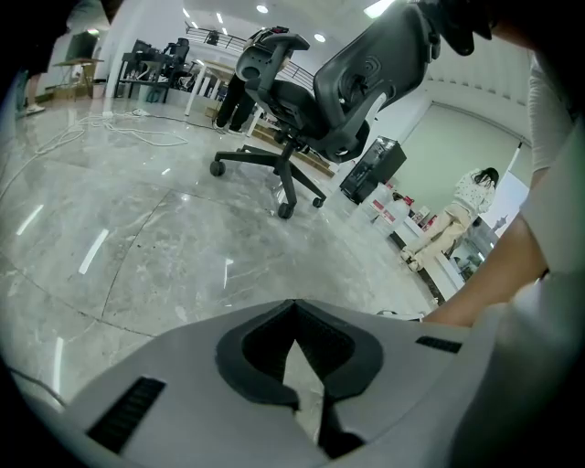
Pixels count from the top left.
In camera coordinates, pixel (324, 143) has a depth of 0.459 metres.
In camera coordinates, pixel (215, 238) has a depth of 0.340 metres.
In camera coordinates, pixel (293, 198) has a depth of 0.567 metres.
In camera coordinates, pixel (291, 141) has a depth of 0.636 metres.
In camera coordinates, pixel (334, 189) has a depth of 1.927 metres.
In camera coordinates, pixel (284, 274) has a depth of 0.380 metres.
